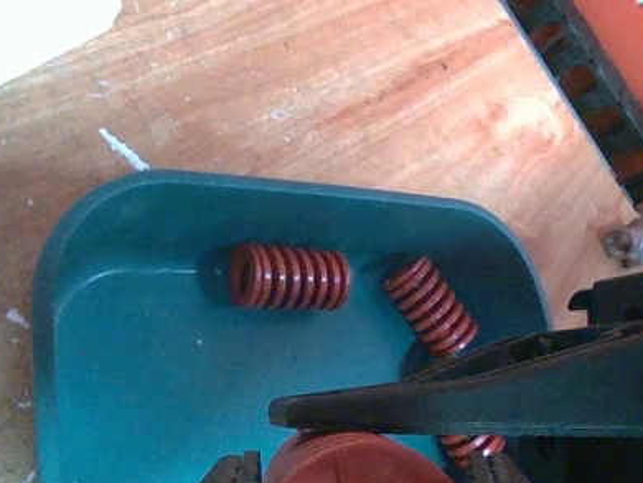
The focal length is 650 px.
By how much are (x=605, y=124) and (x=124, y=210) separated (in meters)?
0.498

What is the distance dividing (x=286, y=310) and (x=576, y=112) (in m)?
0.371

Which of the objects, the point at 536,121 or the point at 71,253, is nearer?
the point at 71,253

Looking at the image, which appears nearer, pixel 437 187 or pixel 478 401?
pixel 478 401

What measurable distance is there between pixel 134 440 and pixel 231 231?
0.094m

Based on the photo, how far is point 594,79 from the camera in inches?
22.60

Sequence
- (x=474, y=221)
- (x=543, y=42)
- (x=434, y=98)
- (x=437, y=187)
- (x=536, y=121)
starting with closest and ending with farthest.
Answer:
(x=474, y=221) → (x=437, y=187) → (x=434, y=98) → (x=536, y=121) → (x=543, y=42)

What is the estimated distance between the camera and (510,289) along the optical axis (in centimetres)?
34.1

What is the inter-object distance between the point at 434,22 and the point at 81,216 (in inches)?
13.70

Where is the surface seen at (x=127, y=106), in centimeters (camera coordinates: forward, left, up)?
(31.0, 9.1, 6.4)

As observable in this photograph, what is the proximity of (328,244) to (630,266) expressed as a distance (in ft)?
1.023

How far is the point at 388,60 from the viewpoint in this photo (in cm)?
43.2

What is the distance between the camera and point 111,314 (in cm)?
26.8

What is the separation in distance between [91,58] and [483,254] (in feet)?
0.714

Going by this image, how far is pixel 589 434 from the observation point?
0.341 feet

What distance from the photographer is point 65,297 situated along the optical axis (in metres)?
0.258

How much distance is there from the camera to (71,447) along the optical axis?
0.798 ft

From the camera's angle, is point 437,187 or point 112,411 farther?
point 437,187

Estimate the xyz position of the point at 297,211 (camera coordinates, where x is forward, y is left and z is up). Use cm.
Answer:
(27.9, 1.0, 1.3)

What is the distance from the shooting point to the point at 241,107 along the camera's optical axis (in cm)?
34.8

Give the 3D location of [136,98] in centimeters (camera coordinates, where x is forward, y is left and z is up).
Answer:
(31.5, 8.8, 6.8)

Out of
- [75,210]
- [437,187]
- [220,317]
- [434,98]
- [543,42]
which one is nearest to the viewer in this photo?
[75,210]

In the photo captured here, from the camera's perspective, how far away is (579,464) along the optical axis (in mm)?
144
